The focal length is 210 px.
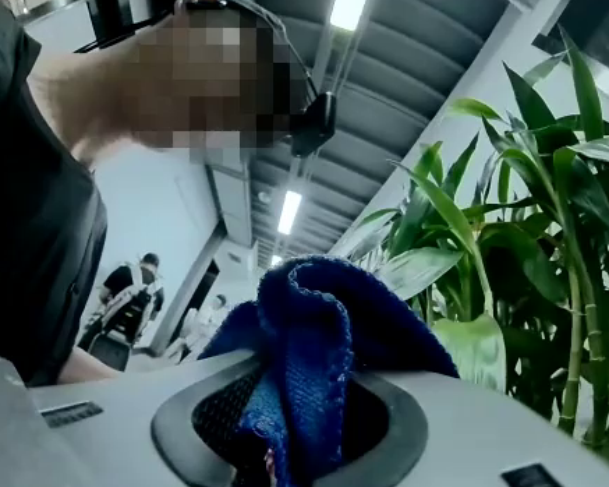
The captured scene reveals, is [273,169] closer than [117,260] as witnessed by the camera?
No

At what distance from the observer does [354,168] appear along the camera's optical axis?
259.4cm

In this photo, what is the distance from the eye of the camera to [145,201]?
2300mm

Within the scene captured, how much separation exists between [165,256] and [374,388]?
3909 millimetres

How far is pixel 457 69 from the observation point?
4.060 ft

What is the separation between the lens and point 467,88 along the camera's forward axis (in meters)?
1.159

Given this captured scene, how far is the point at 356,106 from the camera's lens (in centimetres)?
189.6

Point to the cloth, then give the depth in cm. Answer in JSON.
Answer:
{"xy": [304, 363], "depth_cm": 8.0}

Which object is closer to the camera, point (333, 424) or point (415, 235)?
point (333, 424)

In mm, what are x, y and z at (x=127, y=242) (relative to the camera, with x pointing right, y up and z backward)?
(-2244, 2, -2195)

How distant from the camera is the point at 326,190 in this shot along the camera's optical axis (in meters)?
3.109

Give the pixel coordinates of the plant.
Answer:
(548,258)

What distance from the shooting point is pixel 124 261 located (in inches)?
88.06

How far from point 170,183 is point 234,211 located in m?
1.363

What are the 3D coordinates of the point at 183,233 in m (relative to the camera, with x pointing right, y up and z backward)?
(-2.210, 0.168, -3.515)

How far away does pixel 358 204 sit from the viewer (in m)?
3.140

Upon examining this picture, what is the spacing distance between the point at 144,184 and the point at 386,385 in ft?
9.869

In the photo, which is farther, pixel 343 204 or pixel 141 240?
pixel 343 204

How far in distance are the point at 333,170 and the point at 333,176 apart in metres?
0.103
